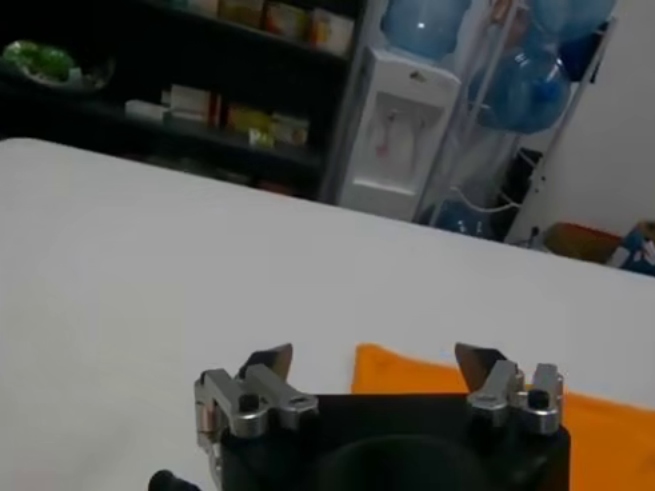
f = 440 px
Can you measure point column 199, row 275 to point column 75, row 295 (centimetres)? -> 9.0 cm.
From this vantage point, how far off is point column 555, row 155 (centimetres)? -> 193.3 cm.
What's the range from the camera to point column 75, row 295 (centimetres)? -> 32.5 cm.
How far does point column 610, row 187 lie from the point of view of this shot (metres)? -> 2.010 m.
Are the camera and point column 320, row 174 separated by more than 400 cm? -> No.
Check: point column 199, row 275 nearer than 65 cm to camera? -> Yes.
